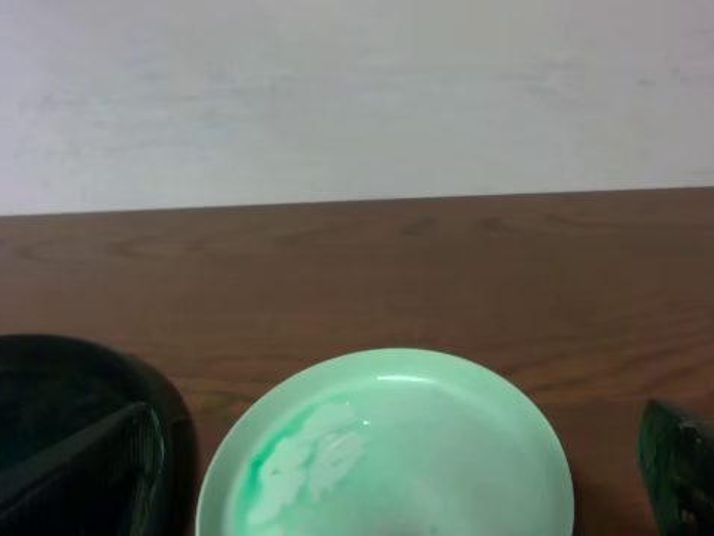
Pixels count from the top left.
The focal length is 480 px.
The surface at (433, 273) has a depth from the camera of 454 millimetres.
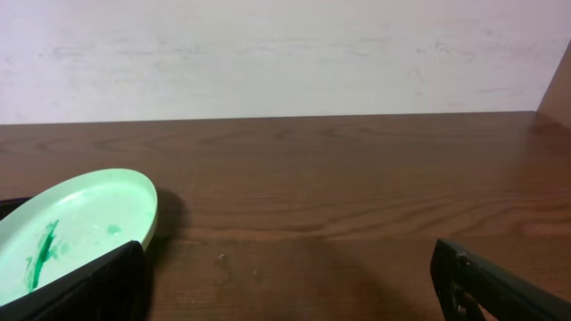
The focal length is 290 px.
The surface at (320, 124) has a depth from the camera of 574 millimetres.
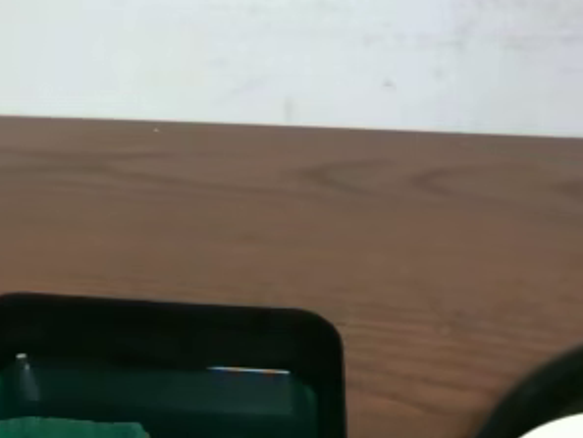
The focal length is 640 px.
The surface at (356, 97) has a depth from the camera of 605 millimetres.
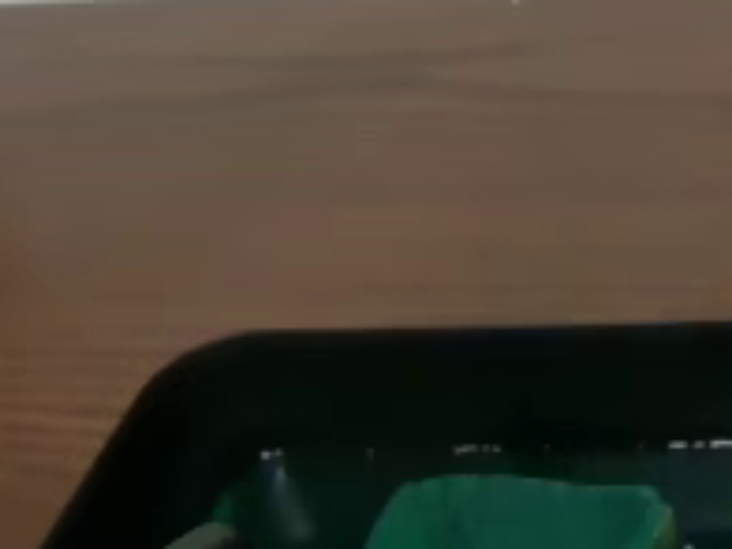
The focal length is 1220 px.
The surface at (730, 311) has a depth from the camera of 382 millimetres.
